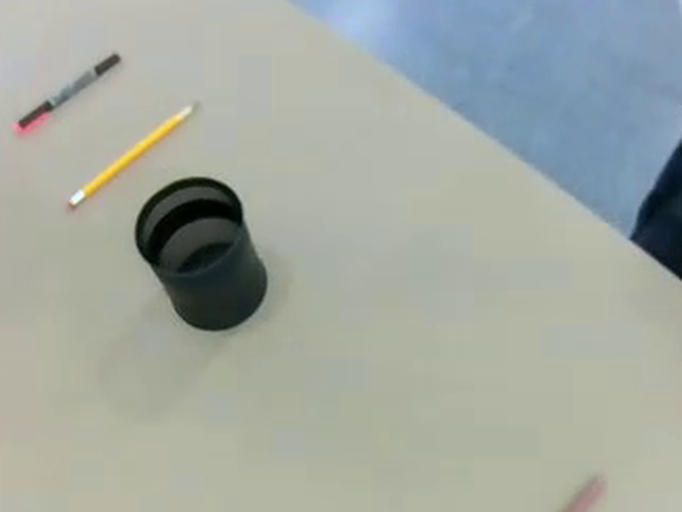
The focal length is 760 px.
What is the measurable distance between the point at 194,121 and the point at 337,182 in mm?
160

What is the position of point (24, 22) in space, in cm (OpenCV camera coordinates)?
(-37.1, -28.5, 82.9)

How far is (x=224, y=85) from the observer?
0.739 meters

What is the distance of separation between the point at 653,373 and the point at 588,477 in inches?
3.94

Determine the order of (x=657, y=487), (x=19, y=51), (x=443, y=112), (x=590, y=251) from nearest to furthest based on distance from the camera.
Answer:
(x=657, y=487) → (x=590, y=251) → (x=443, y=112) → (x=19, y=51)

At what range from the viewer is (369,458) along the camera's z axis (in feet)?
1.793

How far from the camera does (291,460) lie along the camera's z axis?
0.550 metres

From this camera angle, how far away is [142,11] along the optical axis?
0.810 metres

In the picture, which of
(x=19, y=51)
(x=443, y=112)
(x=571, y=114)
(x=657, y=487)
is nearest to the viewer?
(x=657, y=487)

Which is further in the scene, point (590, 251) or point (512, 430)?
point (590, 251)

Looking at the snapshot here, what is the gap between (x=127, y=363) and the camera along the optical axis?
60.1 cm

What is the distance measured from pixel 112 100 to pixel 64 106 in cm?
5.5

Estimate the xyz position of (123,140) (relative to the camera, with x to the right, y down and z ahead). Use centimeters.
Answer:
(-21.0, -11.5, 71.8)

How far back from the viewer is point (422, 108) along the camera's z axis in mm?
702

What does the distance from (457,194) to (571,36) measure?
154.5 centimetres

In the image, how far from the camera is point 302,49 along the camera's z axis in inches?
29.65

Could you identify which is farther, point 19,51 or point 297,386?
point 19,51

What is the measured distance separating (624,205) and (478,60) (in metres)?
0.558

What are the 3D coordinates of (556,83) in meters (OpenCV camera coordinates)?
(0.558, -0.458, 1.914)

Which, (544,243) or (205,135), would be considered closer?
(544,243)

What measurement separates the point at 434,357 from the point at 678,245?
28.99 inches

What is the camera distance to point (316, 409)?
569mm

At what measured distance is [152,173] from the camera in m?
0.693
